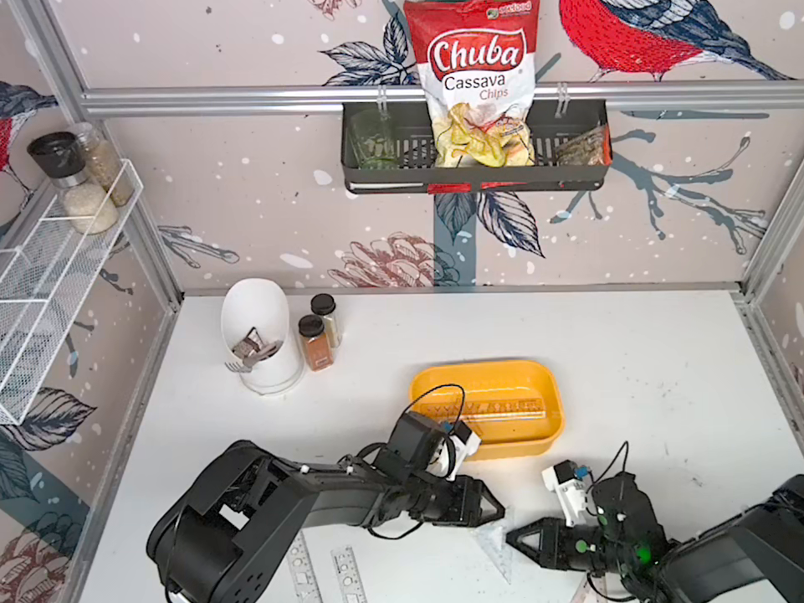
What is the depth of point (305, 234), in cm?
118.9
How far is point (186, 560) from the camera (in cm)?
49.1
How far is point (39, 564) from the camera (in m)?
0.869
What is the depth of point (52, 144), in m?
0.812
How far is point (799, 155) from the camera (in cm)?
106.3
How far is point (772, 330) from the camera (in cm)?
121.6
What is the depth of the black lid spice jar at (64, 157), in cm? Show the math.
Edge pixels: (39, 132), (89, 182)
Physical span ≈ 9.0 cm
Apparent span = √((89 - 39)² + (182 - 132)²) = 71 px
Focal length ≈ 610 px
Distance = focal length · physical span / apparent span = 610 · 9.0 / 71 = 77.3 cm
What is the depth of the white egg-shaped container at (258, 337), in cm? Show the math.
Edge pixels: (247, 279), (269, 395)
Physical span ≈ 20.8 cm
Apparent span = √((269 - 247)² + (395 - 279)²) = 118 px
Distance = focal length · physical span / apparent span = 610 · 20.8 / 118 = 107.5 cm
